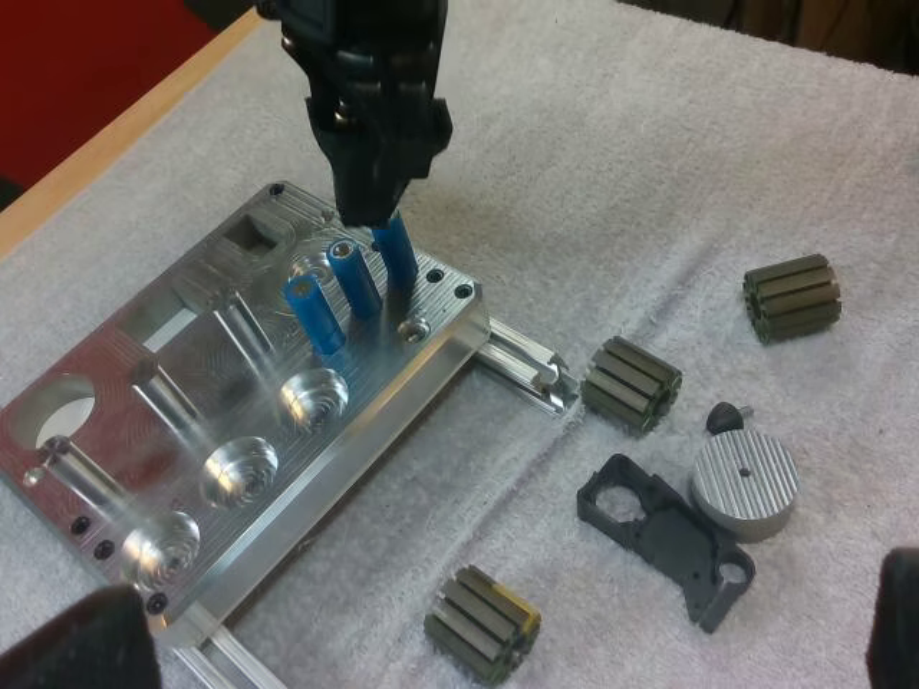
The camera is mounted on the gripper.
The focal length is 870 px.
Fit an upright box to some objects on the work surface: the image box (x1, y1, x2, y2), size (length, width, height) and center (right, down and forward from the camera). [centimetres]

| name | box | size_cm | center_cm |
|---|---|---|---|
| dark grooved cylinder | [424, 566, 541, 685] | [4.3, 3.8, 3.3] | [1.2, 13.2, 40.1] |
| dark grooved cylinder | [582, 337, 682, 432] | [4.2, 3.7, 3.2] | [9.0, 2.7, 45.8] |
| dark grooved cylinder | [744, 254, 841, 343] | [4.3, 3.3, 3.2] | [17.9, -2.1, 47.2] |

